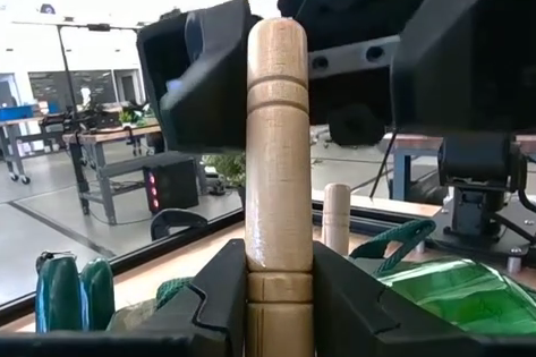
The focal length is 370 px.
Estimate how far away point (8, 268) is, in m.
2.66
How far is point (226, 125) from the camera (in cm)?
10.9
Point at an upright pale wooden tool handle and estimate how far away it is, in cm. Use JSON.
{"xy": [278, 162], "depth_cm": 9.2}
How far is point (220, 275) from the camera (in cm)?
8.1
